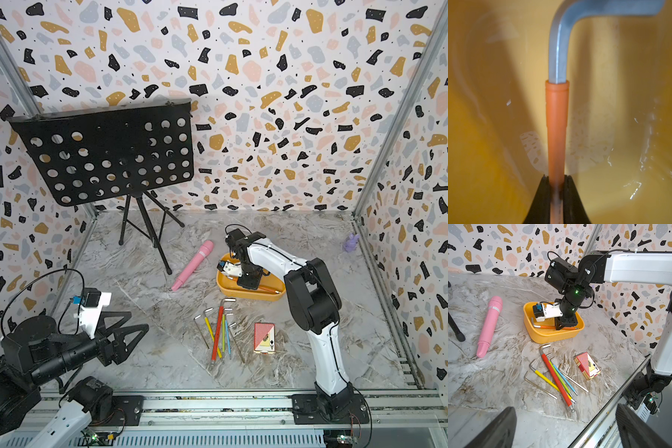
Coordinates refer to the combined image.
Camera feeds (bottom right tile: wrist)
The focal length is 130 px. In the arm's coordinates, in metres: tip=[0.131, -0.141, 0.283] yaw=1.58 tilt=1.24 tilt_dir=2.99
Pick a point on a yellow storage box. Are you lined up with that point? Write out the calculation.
Yellow storage box: pixel (544, 338)
Where the gripper would land if lowered vertically: (517, 444)
Offset right in the image ≈ 0.019 m
Offset up in the image ≈ 0.278 m
Image right, in the arm's axes = (cos(yaw), sin(yaw)) = (cos(1.58), sin(1.58)) = (-0.009, 1.000)
Image up, in the arm's axes = (-sin(yaw), cos(yaw)) = (-1.000, -0.009)
Move = offset right × image right + offset up × image up = 0.019 × (-0.009, 1.000) + 0.278 × (-1.000, -0.009) = (-0.278, 0.016) m
Goal = tip + move = (0.131, -0.141) + (-0.278, 0.016) = (-0.147, -0.125) m
Length of the move = √((-0.278)² + 0.016²) = 0.278 m
Lined up (within 0.02 m)? 0.278 ≥ 0.02, so no
